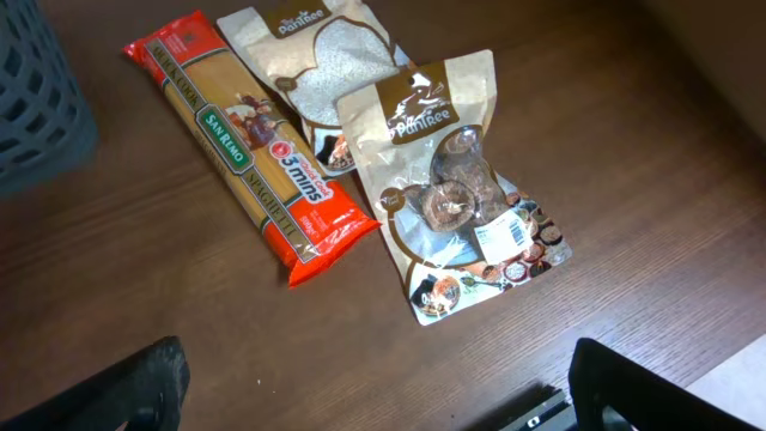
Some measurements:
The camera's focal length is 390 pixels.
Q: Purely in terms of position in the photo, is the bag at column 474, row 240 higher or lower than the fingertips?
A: Higher
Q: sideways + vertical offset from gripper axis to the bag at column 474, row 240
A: 8.9 centimeters to the right; 10.4 centimeters down
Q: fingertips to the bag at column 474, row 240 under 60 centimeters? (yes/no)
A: Yes
